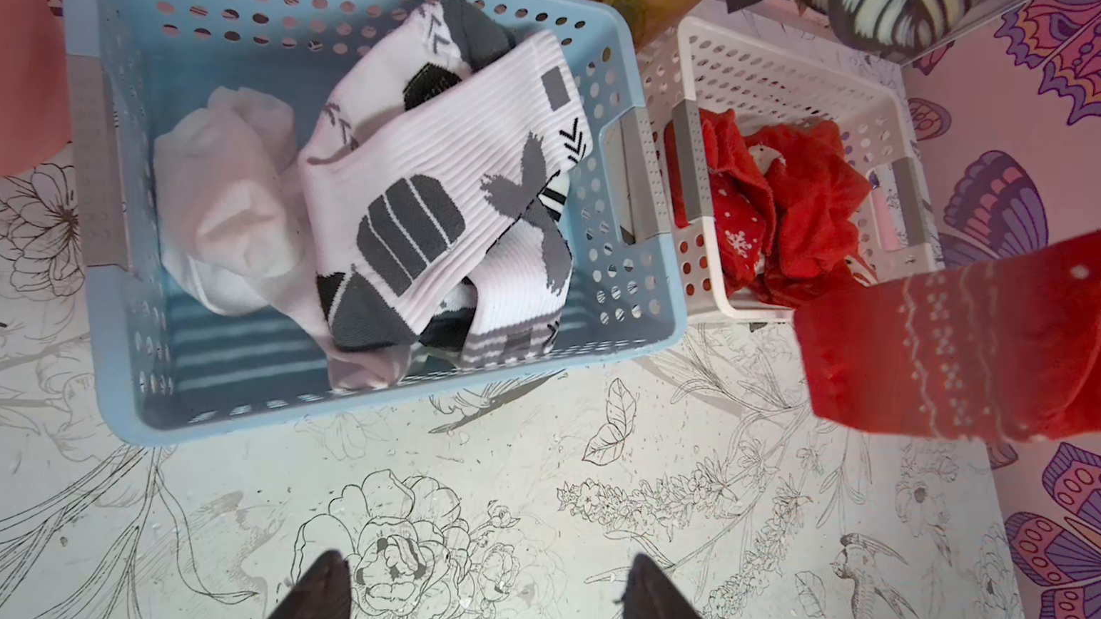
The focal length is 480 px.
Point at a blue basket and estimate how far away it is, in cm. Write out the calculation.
Position in the image: (200, 6)
Edges: (77, 181), (647, 118)
Apparent size = sqrt((647 - 77)^2 + (181 - 118)^2) = 573 px
Physical size ≈ 29.5 cm
Depth = focal length * physical size / apparent size = 480 * 29.5 / 573 = 24.7 cm
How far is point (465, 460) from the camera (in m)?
0.310
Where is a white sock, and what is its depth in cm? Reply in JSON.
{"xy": [429, 190], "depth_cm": 24.3}
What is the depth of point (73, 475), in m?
0.231
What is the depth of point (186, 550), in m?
0.244
